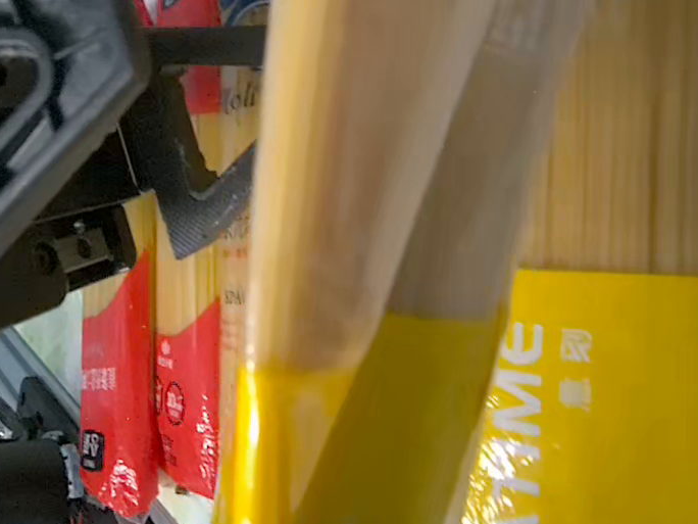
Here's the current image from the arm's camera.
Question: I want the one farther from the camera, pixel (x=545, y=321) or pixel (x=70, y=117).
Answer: Of the pair pixel (x=545, y=321) and pixel (x=70, y=117), the one farther out is pixel (x=545, y=321).

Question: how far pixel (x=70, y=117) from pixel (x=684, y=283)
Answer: Pixel (x=70, y=117) and pixel (x=684, y=283) sit about 18 centimetres from each other.

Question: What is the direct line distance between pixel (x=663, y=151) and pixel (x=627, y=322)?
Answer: The estimated distance from pixel (x=627, y=322) to pixel (x=663, y=151) is 5 centimetres.

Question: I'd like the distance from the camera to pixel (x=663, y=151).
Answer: The scene depth at pixel (x=663, y=151) is 22 centimetres.

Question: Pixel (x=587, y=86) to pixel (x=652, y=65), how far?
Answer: Measured point to point, pixel (x=587, y=86) and pixel (x=652, y=65) are 2 centimetres apart.

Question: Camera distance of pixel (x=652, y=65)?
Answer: Pixel (x=652, y=65) has a depth from the camera of 22 centimetres.

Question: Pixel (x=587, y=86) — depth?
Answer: From the viewpoint of this photo, pixel (x=587, y=86) is 23 centimetres away.

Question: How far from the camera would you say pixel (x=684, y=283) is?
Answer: The scene depth at pixel (x=684, y=283) is 21 centimetres.

